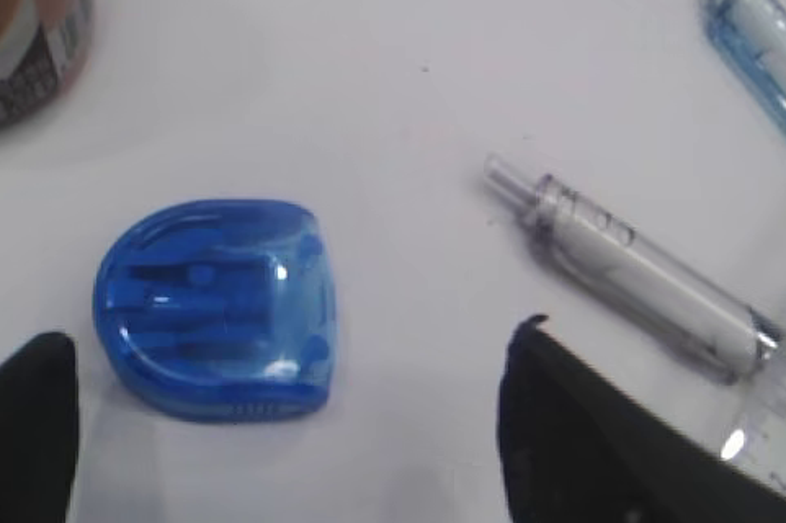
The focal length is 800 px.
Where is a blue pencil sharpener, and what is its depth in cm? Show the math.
Pixel: (214, 299)
Endpoints: (93, 311), (335, 311)
Span in the image = 335 - 93 = 242 px
True span: about 4.0 cm
Distance from the camera = focal length * true span / span in the image = 800 * 4.0 / 242 = 13.2 cm
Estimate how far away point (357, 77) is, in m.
0.18
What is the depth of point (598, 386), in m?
0.10
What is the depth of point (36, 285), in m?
0.15
